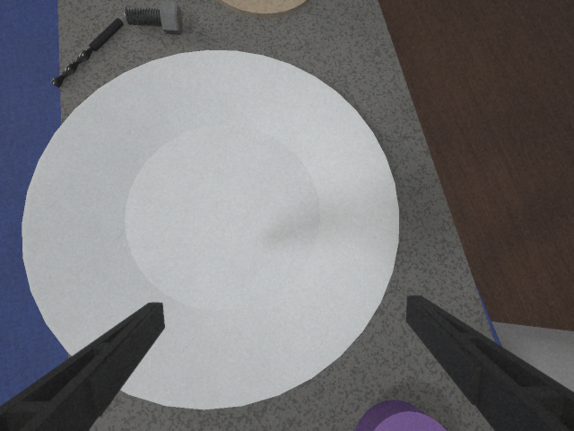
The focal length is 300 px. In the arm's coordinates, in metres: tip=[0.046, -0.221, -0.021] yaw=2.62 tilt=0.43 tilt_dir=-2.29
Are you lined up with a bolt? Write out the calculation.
Bolt: at (157, 17)
Going straight down, the gripper lands at: (275, 304)
Error right in the picture ≈ -0.085 m
Error up in the picture ≈ 0.208 m
Picture right, in the arm's axes = (cos(yaw), sin(yaw)) = (cos(2.62), sin(2.62)) = (-0.867, 0.498)
Picture up, in the arm's axes = (-sin(yaw), cos(yaw)) = (-0.498, -0.867)
Move = error right × picture right + error up × picture up = -0.085 × (-0.867, 0.498) + 0.208 × (-0.498, -0.867) = (-0.030, -0.223) m
New position = tip + move = (0.046, -0.221) + (-0.030, -0.223) = (0.016, -0.444) m
Distance to move = √((-0.030)² + (-0.223)²) = 0.225 m
Lined up (within 0.02 m)? 0.225 ≥ 0.02, so no
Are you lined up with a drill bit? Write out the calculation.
Drill bit: at (88, 51)
Going straight down, the gripper lands at: (275, 304)
Error right in the picture ≈ -0.135 m
Error up in the picture ≈ 0.182 m
Picture right, in the arm's axes = (cos(yaw), sin(yaw)) = (cos(2.62), sin(2.62)) = (-0.867, 0.498)
Picture up, in the arm's axes = (-sin(yaw), cos(yaw)) = (-0.498, -0.867)
Move = error right × picture right + error up × picture up = -0.135 × (-0.867, 0.498) + 0.182 × (-0.498, -0.867) = (0.026, -0.225) m
New position = tip + move = (0.046, -0.221) + (0.026, -0.225) = (0.072, -0.446) m
Distance to move = √(0.026² + (-0.225)²) = 0.226 m
Lined up (within 0.02 m)? 0.226 ≥ 0.02, so no
